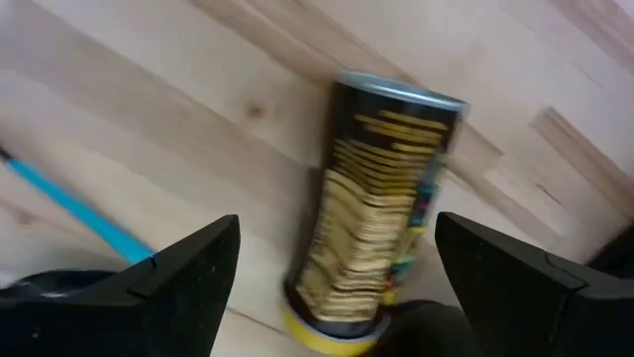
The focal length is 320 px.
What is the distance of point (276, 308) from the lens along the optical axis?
18.9 centimetres

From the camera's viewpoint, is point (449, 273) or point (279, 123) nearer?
point (449, 273)

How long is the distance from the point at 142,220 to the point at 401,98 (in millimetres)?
134

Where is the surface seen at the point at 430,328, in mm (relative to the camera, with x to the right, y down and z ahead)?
(54, 70, 151)

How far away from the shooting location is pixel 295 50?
0.433 feet

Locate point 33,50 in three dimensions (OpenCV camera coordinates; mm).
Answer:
(-109, -50, 124)

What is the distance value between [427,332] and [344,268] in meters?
0.064

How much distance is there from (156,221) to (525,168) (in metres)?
0.188

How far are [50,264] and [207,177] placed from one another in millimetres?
98

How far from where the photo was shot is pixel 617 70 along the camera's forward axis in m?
0.146

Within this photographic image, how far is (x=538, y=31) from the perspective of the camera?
0.446ft

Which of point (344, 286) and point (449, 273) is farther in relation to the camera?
point (344, 286)

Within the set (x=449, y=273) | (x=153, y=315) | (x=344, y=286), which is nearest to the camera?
(x=153, y=315)

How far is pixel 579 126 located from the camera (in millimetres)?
156

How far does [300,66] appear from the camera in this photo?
5.31 inches

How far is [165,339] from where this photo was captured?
6.3cm

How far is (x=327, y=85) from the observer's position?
139 millimetres

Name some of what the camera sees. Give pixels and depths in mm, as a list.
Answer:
- yellow cap [325, 338]: 133 mm
